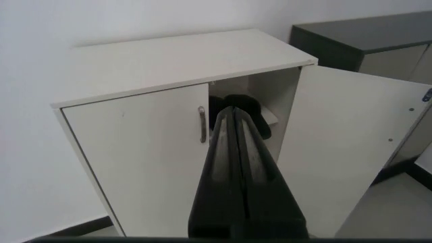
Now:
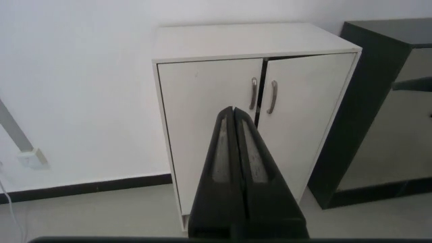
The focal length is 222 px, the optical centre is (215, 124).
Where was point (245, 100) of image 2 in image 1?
[194, 132]
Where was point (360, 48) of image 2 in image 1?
[316, 59]
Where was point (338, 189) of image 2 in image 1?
hidden
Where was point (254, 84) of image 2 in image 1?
[202, 114]
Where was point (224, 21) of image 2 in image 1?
[160, 34]
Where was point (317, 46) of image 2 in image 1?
[270, 60]
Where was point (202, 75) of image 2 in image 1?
[132, 113]
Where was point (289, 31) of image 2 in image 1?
[237, 41]
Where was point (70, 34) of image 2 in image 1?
out of view
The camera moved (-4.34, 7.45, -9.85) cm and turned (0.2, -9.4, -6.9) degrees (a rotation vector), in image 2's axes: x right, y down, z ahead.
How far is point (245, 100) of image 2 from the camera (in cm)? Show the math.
In image 1: (194, 132)
Lens distortion: small
Corrected for the turn = (194, 132) rotated by (-0.2, 9.4, 6.9) degrees = (230, 132)
Shift in y = 132 − 100 = 32 px
Pixels from centre = 132 − 124 = 8 px
Depth = (focal length × move down − pixels from centre × move ahead) / shift = (222 × 7.45 − 8 × (-9.85)) / 32 = (1653.9 − (-78.8)) / 32 = 1732.7 / 32 = 54.1 cm
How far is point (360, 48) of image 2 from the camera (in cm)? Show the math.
In image 1: (316, 59)
Lens distortion: small
Corrected for the turn = (316, 59) rotated by (-0.2, 9.4, 6.9) degrees = (372, 70)
Shift in y = 70 − 48 = 22 px
Pixels from centre = 70 − 124 = -54 px
Depth = (focal length × move down − pixels from centre × move ahead) / shift = (222 × 7.45 − (-54) × (-9.85)) / 22 = (1653.9 − 531.9) / 22 = 1122 / 22 = 51.0 cm
